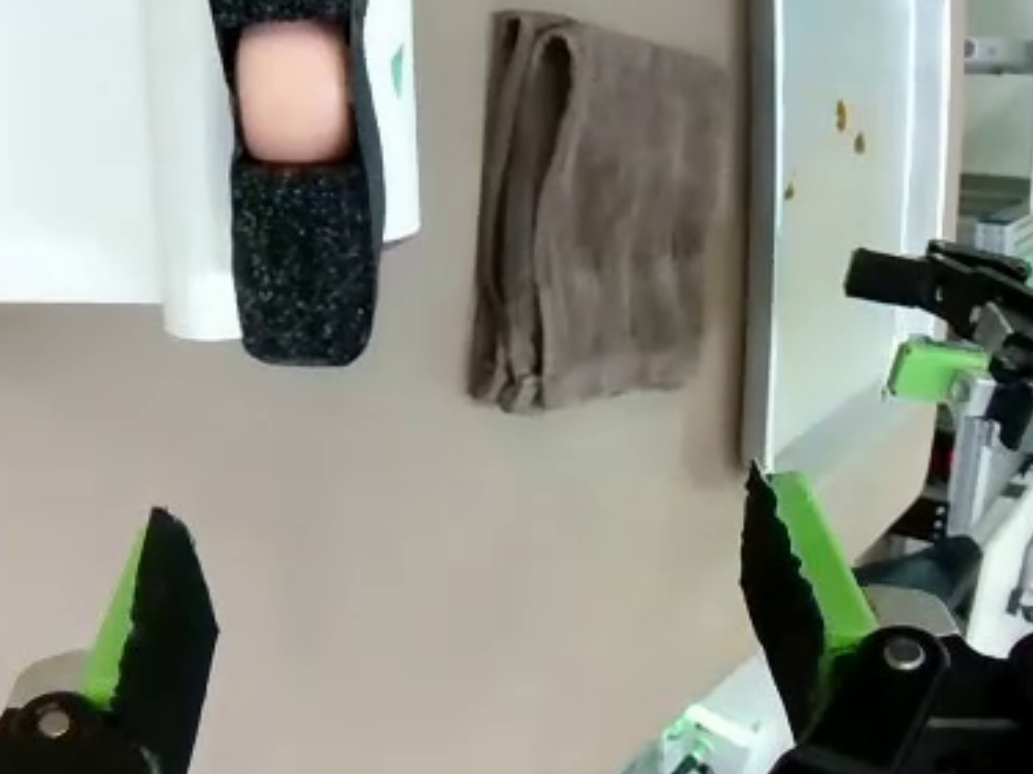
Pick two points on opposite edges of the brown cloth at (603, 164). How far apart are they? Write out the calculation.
True size ~ 16.0 cm
Endpoints: (585, 400), (613, 35)
Apparent size = sqrt((613 - 585)**2 + (400 - 35)**2) = 366 px
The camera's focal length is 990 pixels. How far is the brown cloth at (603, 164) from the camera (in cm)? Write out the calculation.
Depth = focal length * true size / apparent size = 990 * 16.0 / 366 = 43.3 cm
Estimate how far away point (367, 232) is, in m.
0.140
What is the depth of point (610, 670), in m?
0.513
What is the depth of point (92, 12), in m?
0.202
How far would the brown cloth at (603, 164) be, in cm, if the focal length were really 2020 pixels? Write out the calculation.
Depth = focal length * true size / apparent size = 2020 * 16.0 / 366 = 88.3 cm
